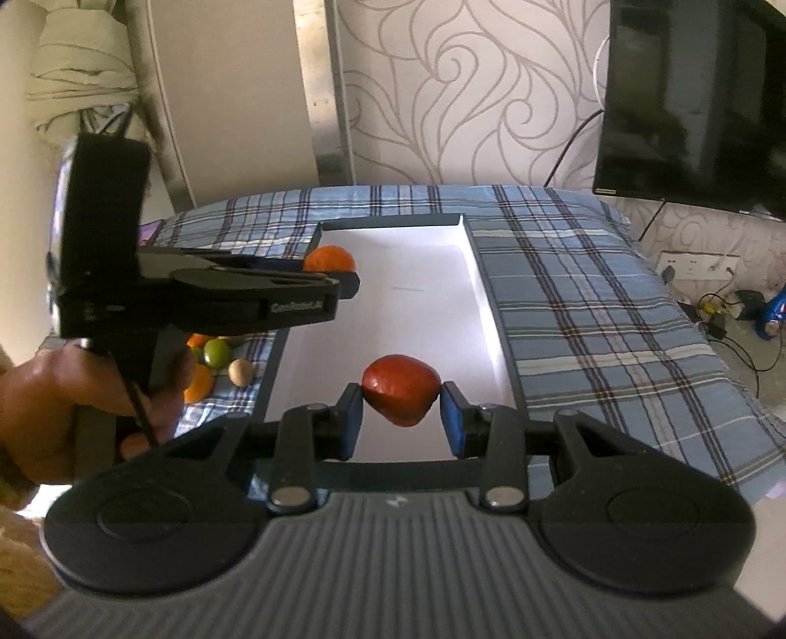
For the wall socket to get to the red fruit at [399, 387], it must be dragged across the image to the left.
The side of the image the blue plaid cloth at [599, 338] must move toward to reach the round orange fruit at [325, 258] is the left.
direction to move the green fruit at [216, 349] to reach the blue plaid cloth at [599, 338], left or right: right
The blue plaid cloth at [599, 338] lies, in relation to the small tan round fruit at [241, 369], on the right side of it in the image.
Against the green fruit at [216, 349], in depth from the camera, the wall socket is farther.
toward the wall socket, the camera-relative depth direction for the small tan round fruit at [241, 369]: farther
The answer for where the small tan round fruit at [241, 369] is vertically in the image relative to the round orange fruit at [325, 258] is down.
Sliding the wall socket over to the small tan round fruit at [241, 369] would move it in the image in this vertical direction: down.
